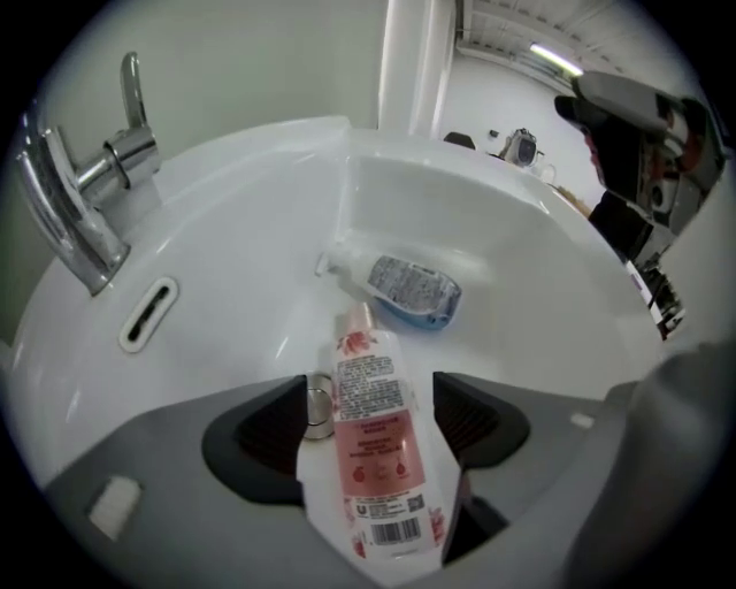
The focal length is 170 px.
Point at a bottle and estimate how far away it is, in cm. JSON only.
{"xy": [420, 295], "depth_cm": 16.3}
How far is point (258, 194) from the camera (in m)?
0.126
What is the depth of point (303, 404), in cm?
7.3
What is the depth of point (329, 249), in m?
0.229
